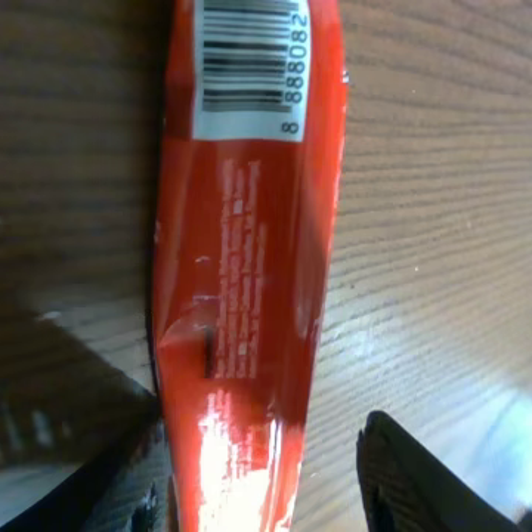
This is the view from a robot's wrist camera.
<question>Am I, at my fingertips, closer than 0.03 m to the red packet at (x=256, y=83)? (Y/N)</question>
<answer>N</answer>
